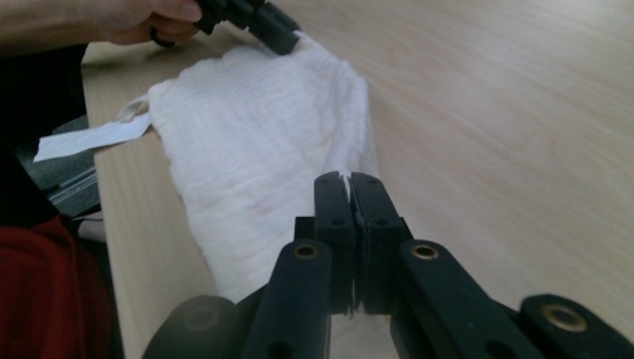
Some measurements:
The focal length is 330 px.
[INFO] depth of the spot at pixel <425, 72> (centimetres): 24.6
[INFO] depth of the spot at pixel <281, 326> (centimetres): 5.0
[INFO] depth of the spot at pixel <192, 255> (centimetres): 18.4
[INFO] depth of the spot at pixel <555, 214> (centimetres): 16.0
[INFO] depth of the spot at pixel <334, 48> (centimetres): 29.0
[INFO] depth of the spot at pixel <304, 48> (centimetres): 27.6
